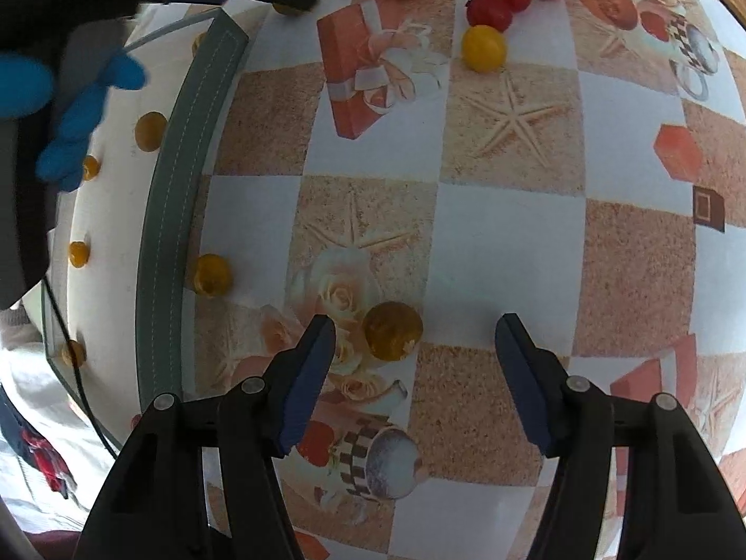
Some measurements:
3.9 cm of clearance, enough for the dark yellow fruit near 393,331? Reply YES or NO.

YES.

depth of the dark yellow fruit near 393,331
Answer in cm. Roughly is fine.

About 11 cm.

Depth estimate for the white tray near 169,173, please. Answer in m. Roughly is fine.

About 0.13 m.

